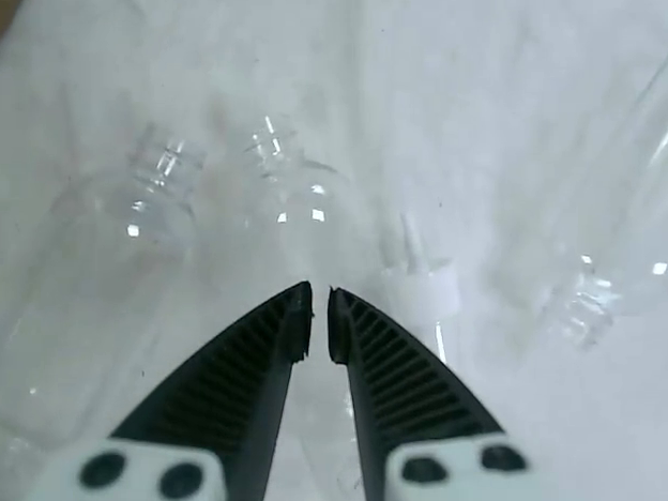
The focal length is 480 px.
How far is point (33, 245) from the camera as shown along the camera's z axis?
147mm

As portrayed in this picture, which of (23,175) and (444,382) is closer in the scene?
(444,382)

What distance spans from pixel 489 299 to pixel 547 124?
5.9cm

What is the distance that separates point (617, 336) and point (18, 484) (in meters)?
0.203

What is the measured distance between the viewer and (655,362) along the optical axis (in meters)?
0.169

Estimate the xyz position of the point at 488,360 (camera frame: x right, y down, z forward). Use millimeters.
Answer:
(52, 37, 164)

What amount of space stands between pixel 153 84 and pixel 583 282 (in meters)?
0.150

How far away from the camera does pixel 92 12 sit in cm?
13.7

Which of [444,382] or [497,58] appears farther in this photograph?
[497,58]

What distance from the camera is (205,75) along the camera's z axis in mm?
144

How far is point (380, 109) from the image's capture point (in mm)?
148

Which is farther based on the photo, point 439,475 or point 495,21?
point 495,21

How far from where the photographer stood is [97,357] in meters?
0.153

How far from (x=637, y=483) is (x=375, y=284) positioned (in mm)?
121

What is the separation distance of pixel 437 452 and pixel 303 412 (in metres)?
0.090

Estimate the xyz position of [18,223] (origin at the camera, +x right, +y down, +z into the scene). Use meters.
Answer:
(-0.094, -0.008, 0.145)

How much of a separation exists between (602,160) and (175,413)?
14.6 cm

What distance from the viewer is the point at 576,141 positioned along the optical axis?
0.155 m

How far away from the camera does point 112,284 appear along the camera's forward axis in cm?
15.1

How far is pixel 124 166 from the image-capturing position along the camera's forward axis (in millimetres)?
146

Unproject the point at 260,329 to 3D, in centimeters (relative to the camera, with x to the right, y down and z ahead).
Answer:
(-1.7, 1.9, 11.5)
